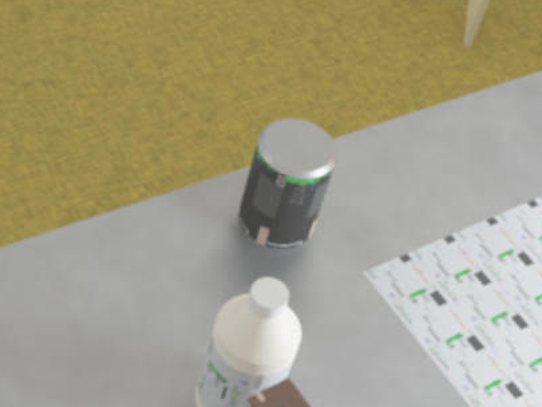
How far away does the surface at (434, 236) sit from the point where this was shot, in feet? Just the number. Answer: 4.3
What's the camera's distance to the can located at (287, 182), in feet? Just the number. Answer: 3.9
Which object, the surface at (398, 99) or the bottle located at (246, 352), has more distance to the camera? Answer: surface at (398, 99)
What distance separates the surface at (256, 379) from the camera, in feet? Just the number. Answer: 3.4
How far back from the lens is the surface at (348, 158), in feet? Just the number. Answer: 4.4
Depth reading at the surface at (507, 392), in feet? Just the number. Answer: 3.9
